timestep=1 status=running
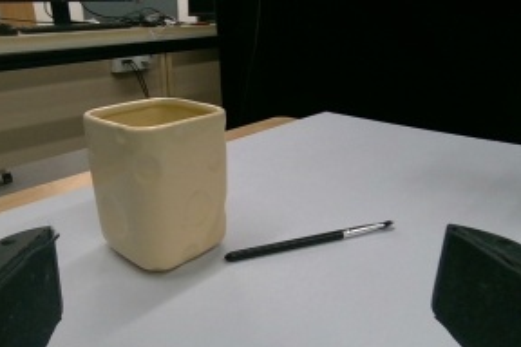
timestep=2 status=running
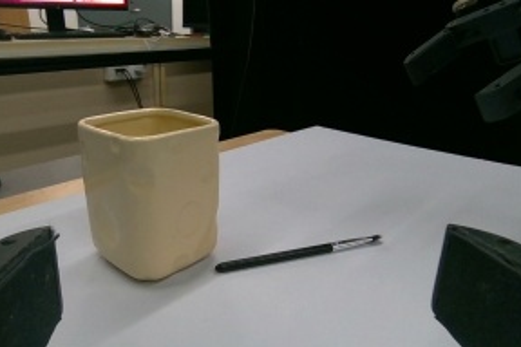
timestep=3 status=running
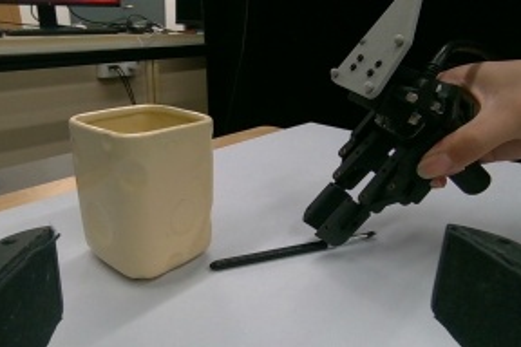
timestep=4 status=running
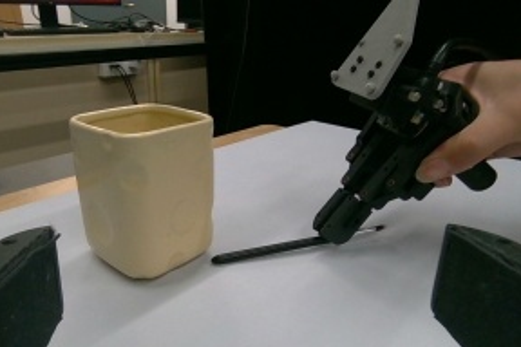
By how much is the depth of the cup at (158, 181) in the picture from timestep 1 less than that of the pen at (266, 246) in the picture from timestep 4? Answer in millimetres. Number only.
68
